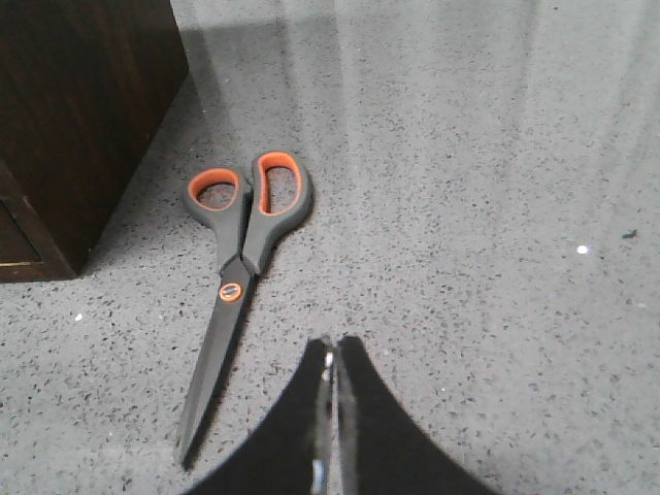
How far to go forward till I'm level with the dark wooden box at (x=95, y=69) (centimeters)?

21.3 centimeters

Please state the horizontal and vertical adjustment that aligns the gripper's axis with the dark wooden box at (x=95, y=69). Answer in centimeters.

13.6 centimeters left, then 5.8 centimeters up

